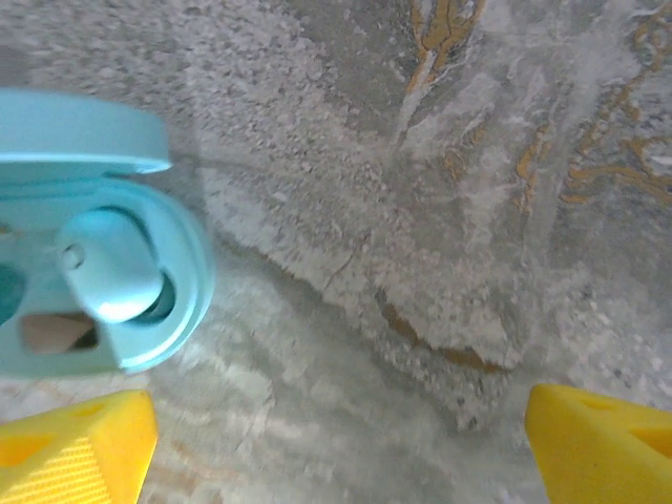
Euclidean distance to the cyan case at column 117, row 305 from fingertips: 5.2 cm.
